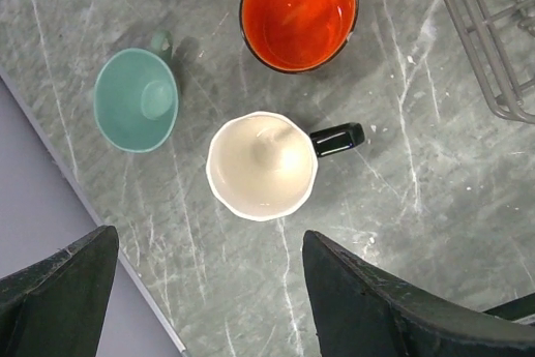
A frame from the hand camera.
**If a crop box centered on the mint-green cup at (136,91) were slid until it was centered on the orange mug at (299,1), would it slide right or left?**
right

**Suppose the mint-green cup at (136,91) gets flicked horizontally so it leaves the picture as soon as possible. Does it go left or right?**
left

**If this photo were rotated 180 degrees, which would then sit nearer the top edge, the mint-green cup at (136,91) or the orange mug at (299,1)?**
the mint-green cup

